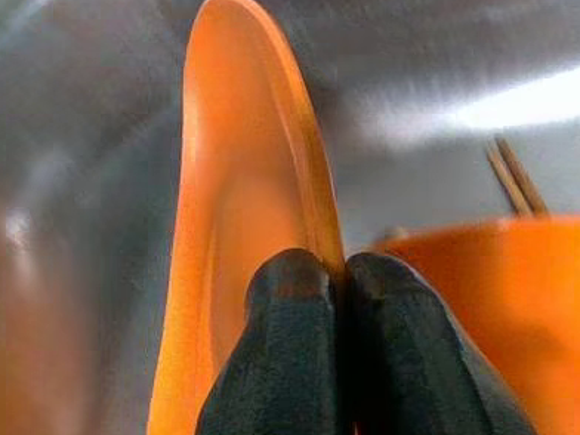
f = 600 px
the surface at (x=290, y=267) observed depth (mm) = 86
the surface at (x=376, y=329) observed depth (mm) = 74
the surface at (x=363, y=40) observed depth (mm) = 304
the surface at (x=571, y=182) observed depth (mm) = 288
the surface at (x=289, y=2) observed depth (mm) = 291
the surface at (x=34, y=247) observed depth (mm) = 288
